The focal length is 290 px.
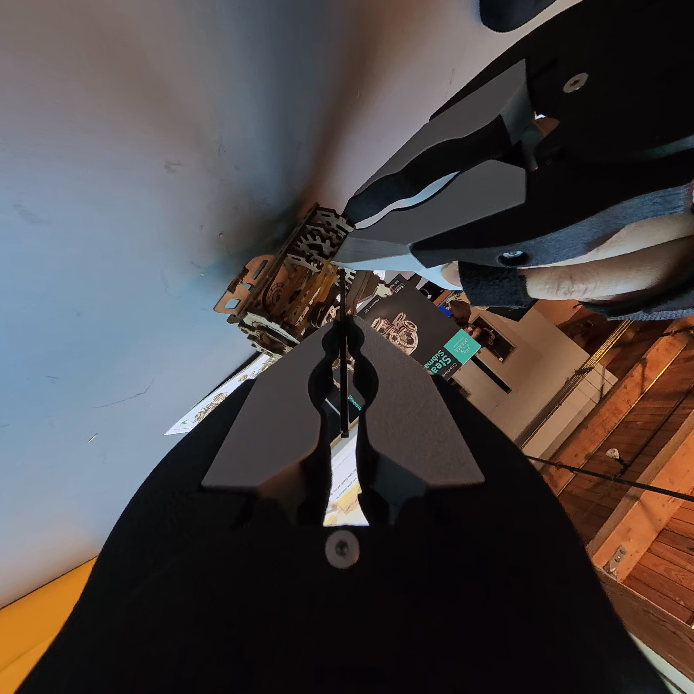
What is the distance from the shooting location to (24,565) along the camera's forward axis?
0.263 meters

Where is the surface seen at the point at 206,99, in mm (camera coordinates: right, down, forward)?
(-48, -85, 100)

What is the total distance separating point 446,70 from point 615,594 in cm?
351.3

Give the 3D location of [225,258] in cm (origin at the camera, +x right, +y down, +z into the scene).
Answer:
(-6.8, -5.0, 16.3)

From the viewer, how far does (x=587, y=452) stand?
13.065 feet

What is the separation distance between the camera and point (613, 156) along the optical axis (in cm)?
7.1

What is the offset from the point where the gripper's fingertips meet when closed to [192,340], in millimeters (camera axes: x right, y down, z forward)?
(-103, 9, 44)

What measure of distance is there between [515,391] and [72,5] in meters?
5.489

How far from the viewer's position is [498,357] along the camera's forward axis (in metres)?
4.859

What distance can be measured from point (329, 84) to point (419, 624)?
7.15 inches

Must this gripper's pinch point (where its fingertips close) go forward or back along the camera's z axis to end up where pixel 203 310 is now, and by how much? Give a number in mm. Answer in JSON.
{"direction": "forward", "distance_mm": 30}

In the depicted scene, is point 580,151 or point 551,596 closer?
point 551,596

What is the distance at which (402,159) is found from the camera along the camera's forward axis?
0.136 metres

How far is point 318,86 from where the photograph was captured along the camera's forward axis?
12.7 centimetres

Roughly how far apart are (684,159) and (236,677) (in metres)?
0.126

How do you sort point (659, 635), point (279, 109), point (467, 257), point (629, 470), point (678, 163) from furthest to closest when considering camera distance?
point (629, 470) > point (659, 635) > point (279, 109) > point (467, 257) > point (678, 163)

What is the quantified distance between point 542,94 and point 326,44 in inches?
3.32

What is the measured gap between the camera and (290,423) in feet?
0.260

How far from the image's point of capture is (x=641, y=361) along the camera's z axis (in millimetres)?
4007

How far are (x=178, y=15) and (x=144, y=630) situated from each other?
139mm

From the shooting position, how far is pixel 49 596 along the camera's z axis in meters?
0.330

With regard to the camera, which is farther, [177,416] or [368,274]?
[177,416]

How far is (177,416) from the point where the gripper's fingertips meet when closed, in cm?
20.8

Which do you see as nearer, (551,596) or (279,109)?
(551,596)

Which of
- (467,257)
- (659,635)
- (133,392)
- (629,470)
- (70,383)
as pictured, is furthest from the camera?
(629,470)

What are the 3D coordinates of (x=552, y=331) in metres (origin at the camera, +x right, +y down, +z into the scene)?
(3.471, -0.253, 4.909)

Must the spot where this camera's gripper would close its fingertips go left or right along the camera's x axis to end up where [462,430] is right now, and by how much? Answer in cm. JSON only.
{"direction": "right", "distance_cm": 3.2}
